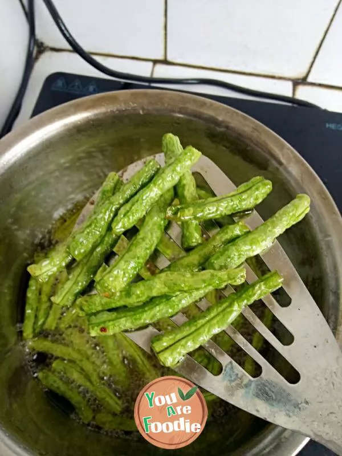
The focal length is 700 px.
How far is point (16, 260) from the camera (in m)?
0.354
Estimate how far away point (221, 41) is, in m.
0.386
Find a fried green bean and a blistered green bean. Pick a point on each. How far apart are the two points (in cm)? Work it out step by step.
Fried green bean: at (162, 288), depth: about 29.1 cm
Blistered green bean: at (157, 306), depth: about 29.8 cm
Offset in the image plane: about 0.9 cm
Depth offset = 29.8 - 29.1 = 0.7 cm
Straight-line distance = sqrt(offset in the image plane^2 + depth offset^2) = sqrt(0.9^2 + 0.7^2) = 1.1 cm
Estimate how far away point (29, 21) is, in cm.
38.9
